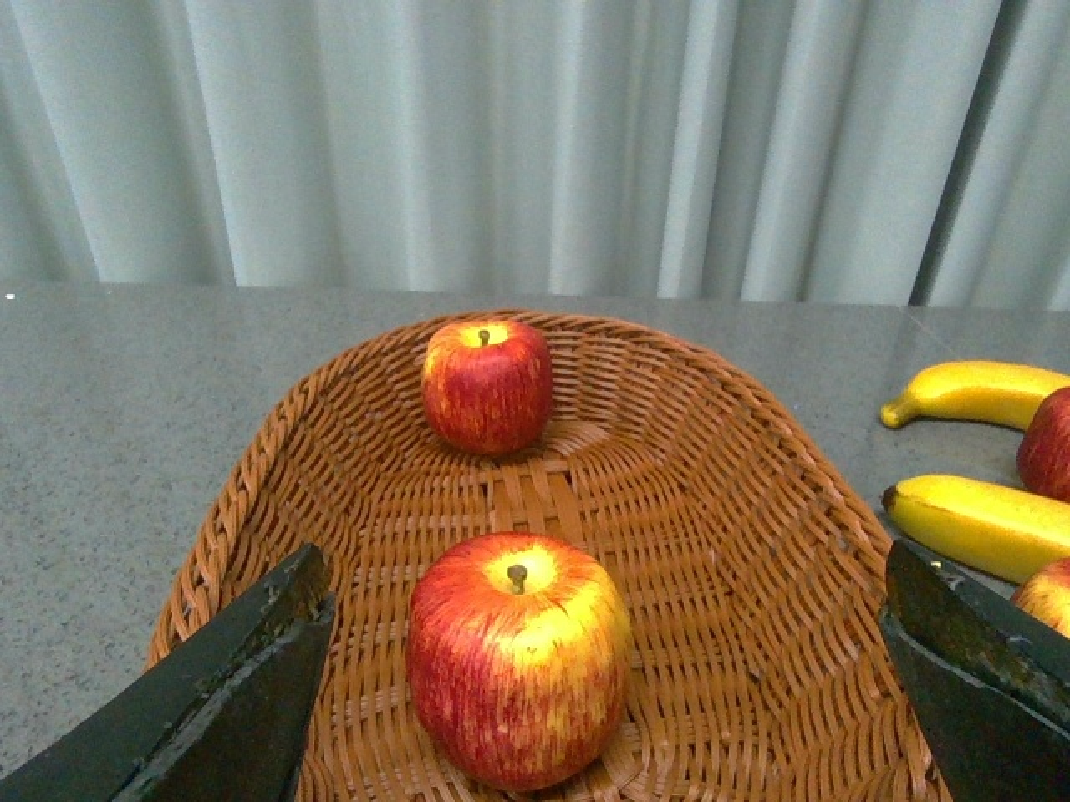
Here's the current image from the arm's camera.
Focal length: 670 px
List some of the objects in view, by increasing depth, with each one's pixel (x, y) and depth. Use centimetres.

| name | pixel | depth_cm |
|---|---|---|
| red apple | [519, 647] | 18.0 |
| red apple | [1045, 595] | 23.1 |
| brown wicker basket | [748, 570] | 28.2 |
| yellow banana | [1010, 533] | 30.3 |
| red apple | [487, 386] | 32.4 |
| red apple | [1044, 450] | 34.9 |
| yellow banana | [987, 391] | 43.0 |
| grey curtain | [818, 151] | 58.7 |

